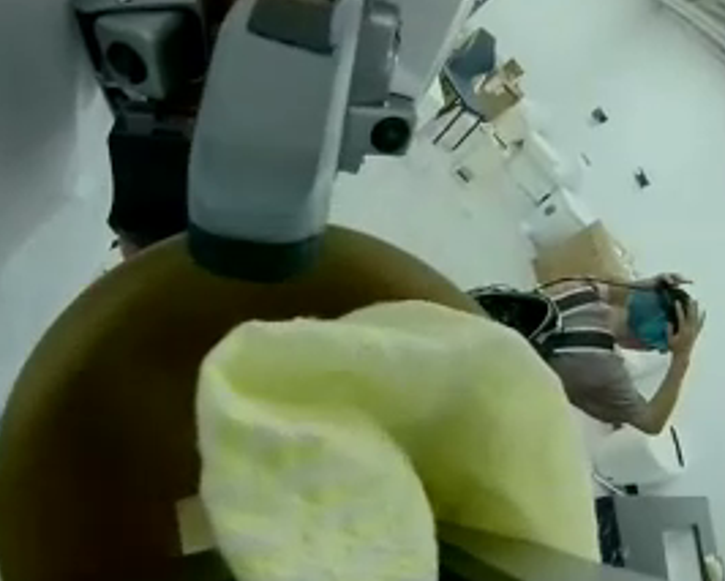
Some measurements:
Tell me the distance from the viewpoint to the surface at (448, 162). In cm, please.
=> 332 centimetres
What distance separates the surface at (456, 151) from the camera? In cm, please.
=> 353 centimetres
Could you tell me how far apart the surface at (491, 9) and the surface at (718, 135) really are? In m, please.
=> 2.67 metres
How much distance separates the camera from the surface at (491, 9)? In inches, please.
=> 155 inches
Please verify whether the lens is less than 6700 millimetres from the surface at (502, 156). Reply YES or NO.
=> YES
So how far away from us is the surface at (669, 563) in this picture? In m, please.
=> 0.76 metres
